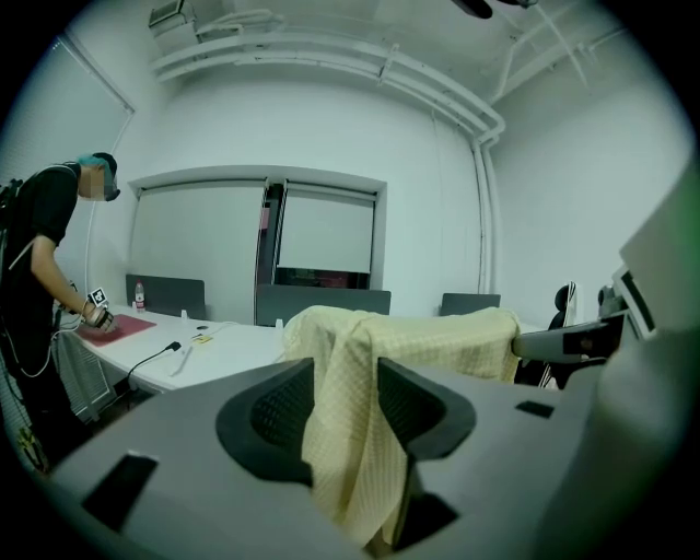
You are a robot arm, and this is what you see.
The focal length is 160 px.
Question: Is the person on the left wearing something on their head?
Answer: Yes, they are.

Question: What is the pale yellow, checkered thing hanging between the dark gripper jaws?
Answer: It is a piece of pale yellow cloth with a checkered texture.

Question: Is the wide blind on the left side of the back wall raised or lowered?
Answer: Lowered.

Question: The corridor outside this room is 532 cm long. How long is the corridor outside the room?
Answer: The corridor outside the room is 532 cm long.

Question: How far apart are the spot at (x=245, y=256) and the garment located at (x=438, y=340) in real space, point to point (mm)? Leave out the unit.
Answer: 1200

